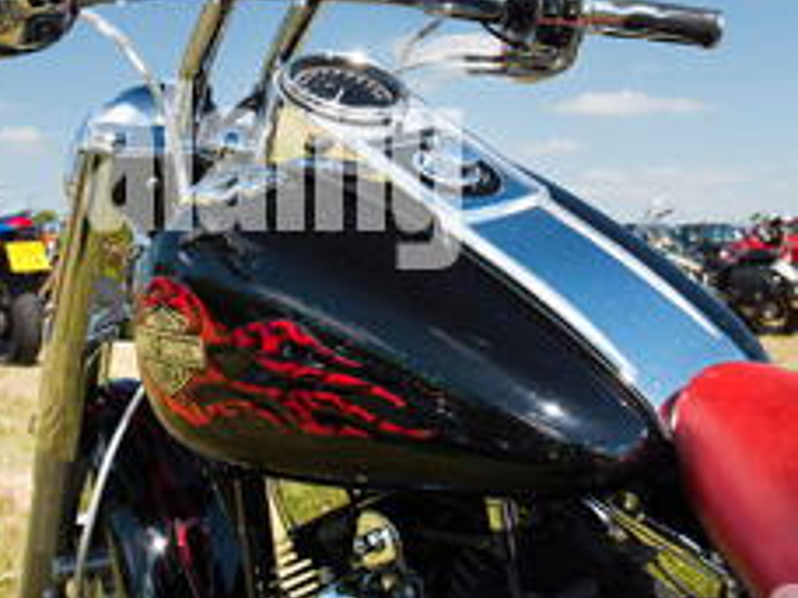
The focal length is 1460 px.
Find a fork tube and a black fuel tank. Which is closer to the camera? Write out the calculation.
Fork tube: pixel (68, 396), depth ≈ 167.6 cm
Black fuel tank: pixel (418, 337), depth ≈ 109.5 cm
Comparison: 109.5 < 167.6
Closer to the camera: black fuel tank
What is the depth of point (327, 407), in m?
1.125
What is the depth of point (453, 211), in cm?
113.7
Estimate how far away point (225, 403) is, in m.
1.195
